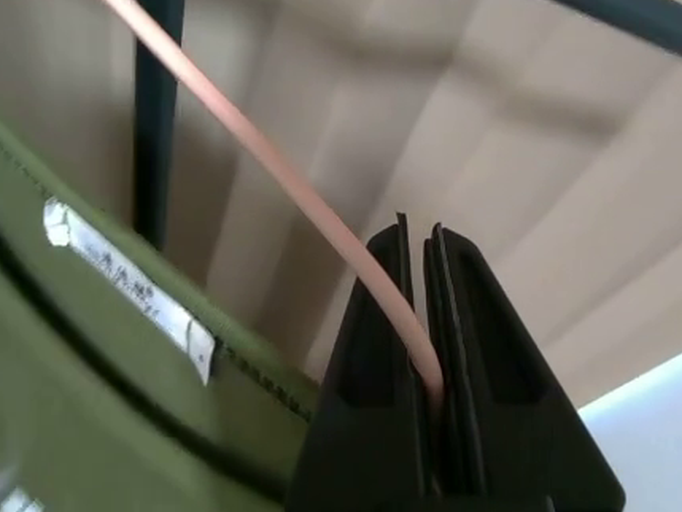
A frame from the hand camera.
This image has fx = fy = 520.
camera-to-surface at (275,32) distance (cm): 42.0
distance from the surface at (275,32) to the surface at (259,80) (cm): 4.7
depth reading for the surface at (231,59) (cm): 43.7
